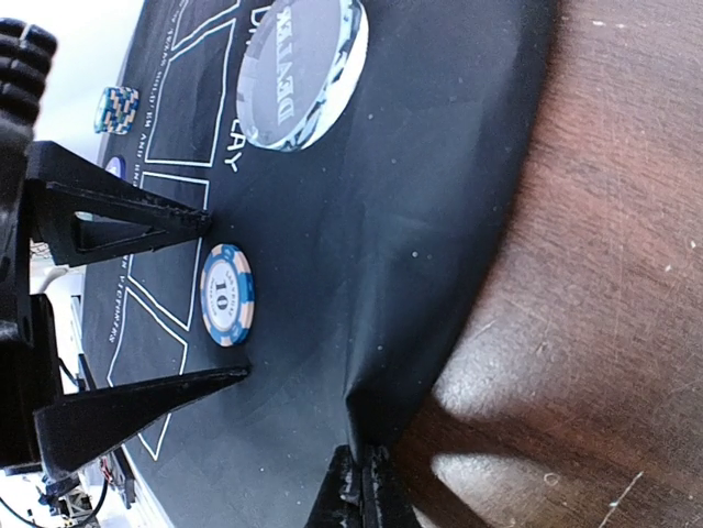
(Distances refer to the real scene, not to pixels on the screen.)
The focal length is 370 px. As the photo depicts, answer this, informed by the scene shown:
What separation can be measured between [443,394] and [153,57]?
297mm

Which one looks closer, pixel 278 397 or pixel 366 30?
pixel 366 30

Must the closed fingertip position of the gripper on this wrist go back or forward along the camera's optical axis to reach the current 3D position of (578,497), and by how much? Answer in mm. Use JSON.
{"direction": "back", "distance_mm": 31}

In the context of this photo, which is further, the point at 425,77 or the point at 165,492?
the point at 165,492

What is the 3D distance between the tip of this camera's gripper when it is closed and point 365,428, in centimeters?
1.0

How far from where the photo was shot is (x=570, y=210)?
0.067m

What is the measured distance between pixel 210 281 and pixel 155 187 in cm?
9.5

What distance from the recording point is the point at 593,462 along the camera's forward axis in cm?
6.0

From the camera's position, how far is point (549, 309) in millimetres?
69

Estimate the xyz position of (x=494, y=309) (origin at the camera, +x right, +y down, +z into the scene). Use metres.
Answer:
(0.030, 0.011, 0.077)

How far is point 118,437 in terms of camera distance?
8.3cm

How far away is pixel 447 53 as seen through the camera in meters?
0.078

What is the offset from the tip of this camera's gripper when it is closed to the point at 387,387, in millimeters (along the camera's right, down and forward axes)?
(6, -23, -2)

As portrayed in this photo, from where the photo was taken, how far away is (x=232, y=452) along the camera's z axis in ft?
0.447

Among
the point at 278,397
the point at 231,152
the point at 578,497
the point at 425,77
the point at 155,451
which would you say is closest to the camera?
the point at 578,497

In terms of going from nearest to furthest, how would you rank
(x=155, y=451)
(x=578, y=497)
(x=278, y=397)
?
(x=578, y=497) < (x=278, y=397) < (x=155, y=451)

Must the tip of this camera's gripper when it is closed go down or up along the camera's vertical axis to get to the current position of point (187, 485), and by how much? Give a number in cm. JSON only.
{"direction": "down", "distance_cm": 7.3}

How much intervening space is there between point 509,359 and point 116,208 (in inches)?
5.26

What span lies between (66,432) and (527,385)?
0.116 metres

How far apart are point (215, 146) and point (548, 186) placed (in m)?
0.132

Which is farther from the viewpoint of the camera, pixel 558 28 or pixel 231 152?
pixel 231 152

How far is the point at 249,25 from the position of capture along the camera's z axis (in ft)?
0.438

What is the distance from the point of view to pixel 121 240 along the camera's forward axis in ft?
0.456

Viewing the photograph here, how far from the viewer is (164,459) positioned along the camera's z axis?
18.9cm

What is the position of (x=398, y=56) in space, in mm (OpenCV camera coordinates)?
(11, -54, 88)

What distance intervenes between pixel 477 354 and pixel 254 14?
154 millimetres

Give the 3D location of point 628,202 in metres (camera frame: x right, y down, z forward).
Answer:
(0.053, -0.011, 0.059)
